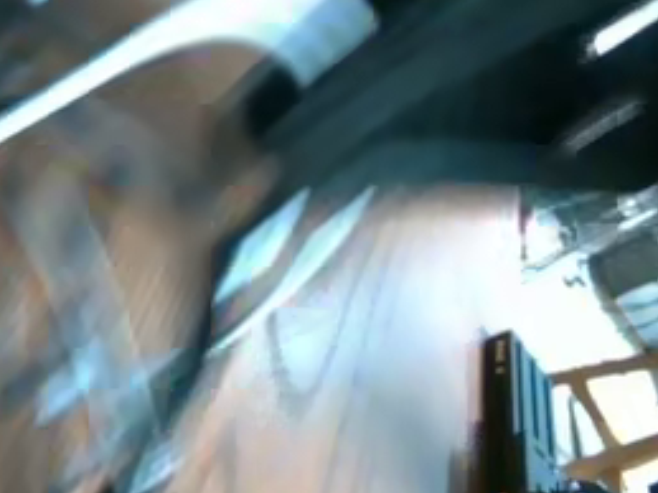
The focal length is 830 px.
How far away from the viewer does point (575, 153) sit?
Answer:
15.1 centimetres.
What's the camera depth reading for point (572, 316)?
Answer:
334.1 centimetres.
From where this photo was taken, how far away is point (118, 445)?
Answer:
29.4 centimetres.
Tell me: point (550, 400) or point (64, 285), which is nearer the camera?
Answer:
Point (64, 285).
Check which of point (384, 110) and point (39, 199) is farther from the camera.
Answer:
Point (39, 199).
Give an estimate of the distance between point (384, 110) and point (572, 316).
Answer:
334.8 centimetres.
